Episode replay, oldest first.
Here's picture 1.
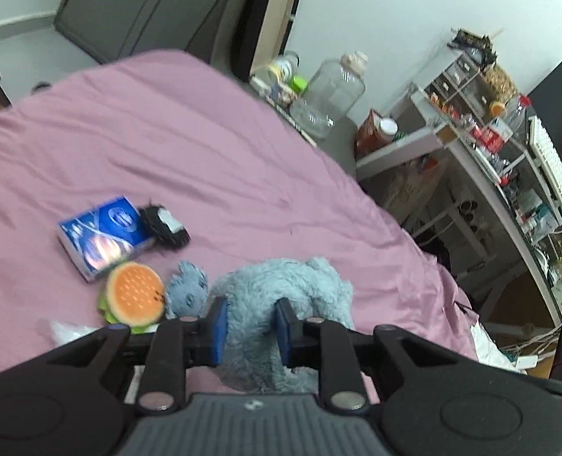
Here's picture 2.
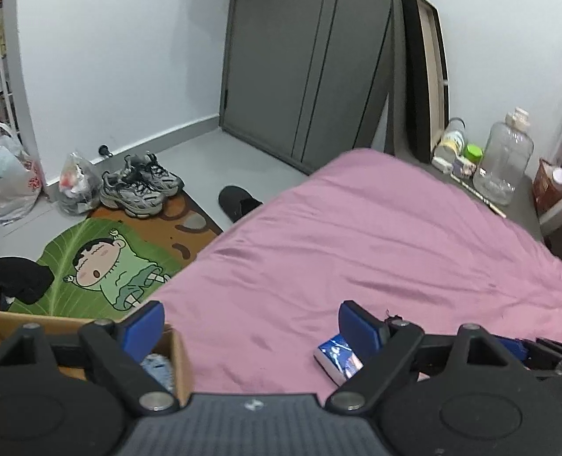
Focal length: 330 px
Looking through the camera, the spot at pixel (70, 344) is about 8.1 cm away.
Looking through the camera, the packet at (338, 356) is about 28.3 cm away.
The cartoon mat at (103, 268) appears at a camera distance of 85.3 cm.
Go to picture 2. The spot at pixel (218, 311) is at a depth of 32.1 cm.
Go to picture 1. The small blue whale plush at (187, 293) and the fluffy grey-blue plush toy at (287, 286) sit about 12.7 cm from each other.
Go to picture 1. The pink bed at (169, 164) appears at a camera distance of 35.5 cm.
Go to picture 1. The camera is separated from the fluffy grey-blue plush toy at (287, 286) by 15.7 cm.
